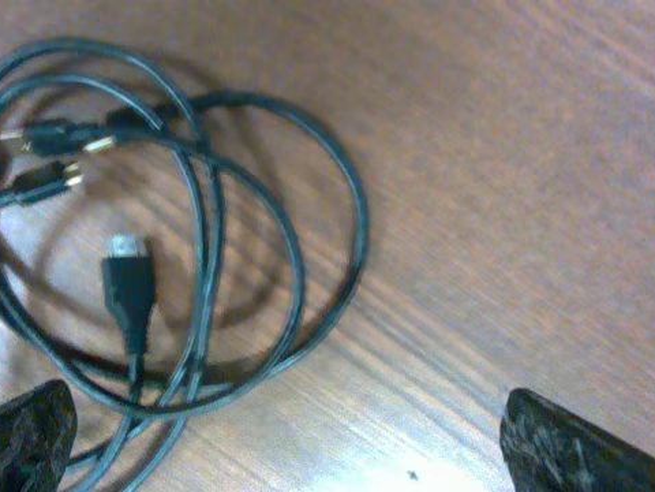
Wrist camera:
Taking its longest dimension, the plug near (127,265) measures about 54 millimetres.
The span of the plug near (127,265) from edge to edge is 20 millimetres.
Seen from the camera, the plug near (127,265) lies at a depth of 190 millimetres.
